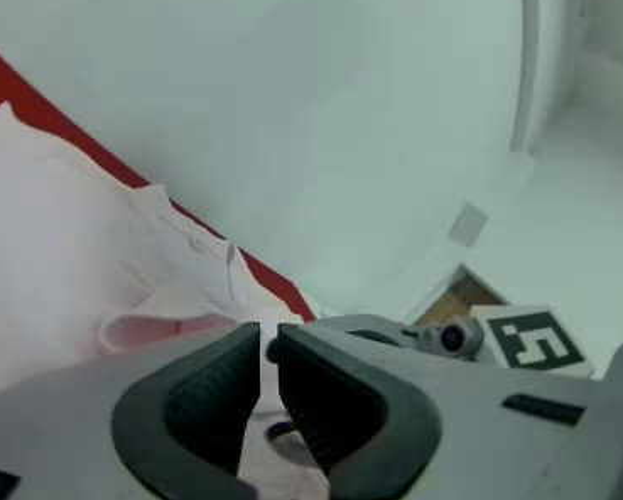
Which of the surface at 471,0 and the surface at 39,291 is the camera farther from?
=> the surface at 471,0
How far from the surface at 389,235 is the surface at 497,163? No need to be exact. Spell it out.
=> nine hundred twenty-four millimetres
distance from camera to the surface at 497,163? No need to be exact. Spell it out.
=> one thousand two hundred sixty-seven millimetres
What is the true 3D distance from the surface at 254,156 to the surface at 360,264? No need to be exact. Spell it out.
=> six hundred forty-nine millimetres
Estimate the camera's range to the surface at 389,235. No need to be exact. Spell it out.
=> nine hundred sixty-five millimetres
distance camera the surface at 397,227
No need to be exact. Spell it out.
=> nine hundred sixty-four millimetres
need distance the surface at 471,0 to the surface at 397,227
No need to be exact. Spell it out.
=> seven hundred seventy-eight millimetres
